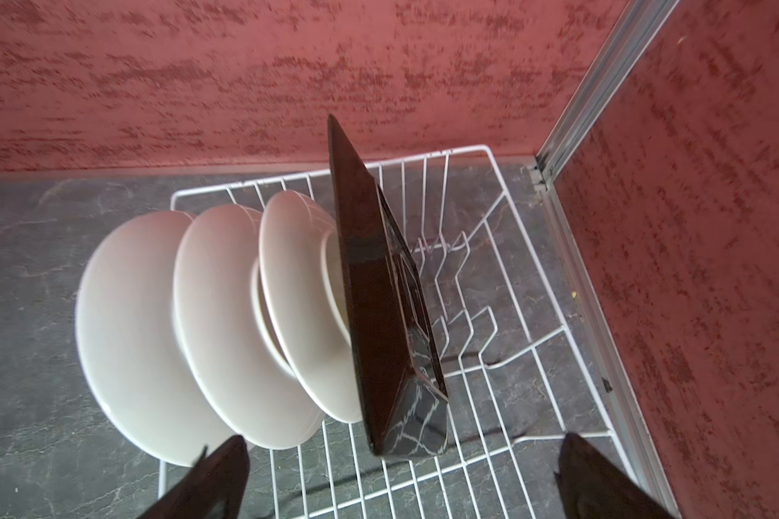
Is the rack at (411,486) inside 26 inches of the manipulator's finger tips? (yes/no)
Yes

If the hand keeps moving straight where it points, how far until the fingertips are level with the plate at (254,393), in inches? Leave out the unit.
3.6

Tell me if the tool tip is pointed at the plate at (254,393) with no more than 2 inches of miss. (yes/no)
No

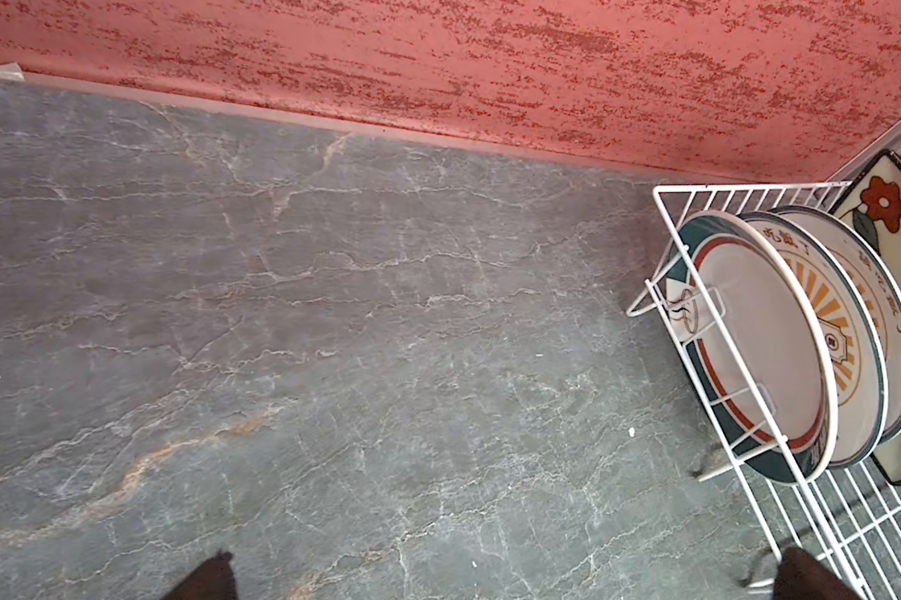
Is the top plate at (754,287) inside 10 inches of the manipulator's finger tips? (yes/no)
No

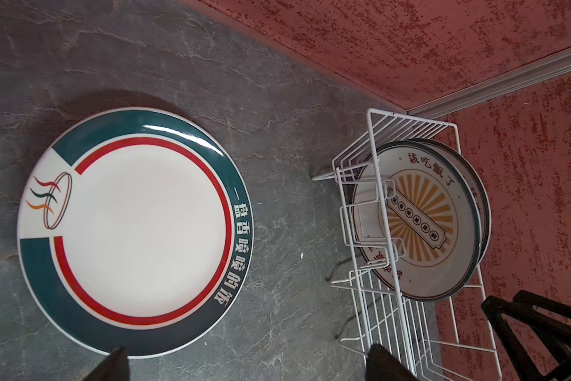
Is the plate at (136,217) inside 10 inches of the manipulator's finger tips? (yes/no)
Yes

